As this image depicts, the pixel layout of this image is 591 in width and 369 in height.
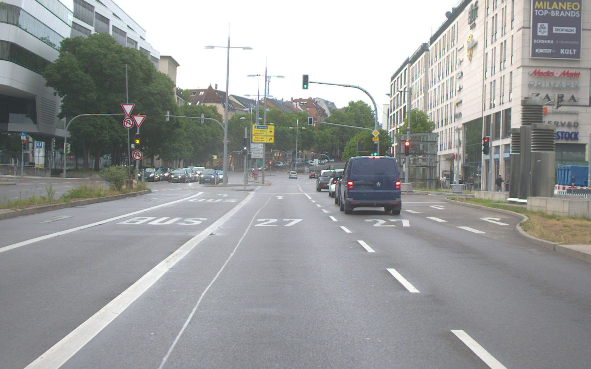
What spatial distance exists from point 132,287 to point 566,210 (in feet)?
72.7

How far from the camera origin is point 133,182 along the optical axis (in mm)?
57748

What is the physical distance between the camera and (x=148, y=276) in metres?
14.9

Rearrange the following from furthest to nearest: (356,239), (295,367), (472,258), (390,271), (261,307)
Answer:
1. (356,239)
2. (472,258)
3. (390,271)
4. (261,307)
5. (295,367)

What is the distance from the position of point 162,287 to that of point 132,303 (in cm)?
160

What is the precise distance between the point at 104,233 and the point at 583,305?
13336 millimetres

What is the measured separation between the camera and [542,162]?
3819cm

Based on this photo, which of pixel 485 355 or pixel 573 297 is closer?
pixel 485 355

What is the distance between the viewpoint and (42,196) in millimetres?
38395

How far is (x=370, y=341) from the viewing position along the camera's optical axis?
376 inches

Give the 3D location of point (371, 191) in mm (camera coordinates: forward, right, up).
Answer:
(34949, 2580, -360)

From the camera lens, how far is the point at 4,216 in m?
28.9

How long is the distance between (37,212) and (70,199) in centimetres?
579

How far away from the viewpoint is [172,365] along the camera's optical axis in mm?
8446

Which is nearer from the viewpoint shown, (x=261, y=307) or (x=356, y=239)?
(x=261, y=307)

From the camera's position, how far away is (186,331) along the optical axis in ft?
33.5

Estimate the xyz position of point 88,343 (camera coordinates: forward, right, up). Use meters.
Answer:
(9.44, -1.83, -1.45)

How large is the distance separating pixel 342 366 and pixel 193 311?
11.2 feet

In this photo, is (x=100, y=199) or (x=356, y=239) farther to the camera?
(x=100, y=199)

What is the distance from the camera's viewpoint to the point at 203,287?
13817 mm

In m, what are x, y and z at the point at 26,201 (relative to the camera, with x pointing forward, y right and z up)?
(36.27, -9.18, -0.72)

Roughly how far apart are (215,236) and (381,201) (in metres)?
12.9

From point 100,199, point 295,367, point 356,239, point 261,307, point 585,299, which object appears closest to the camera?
point 295,367
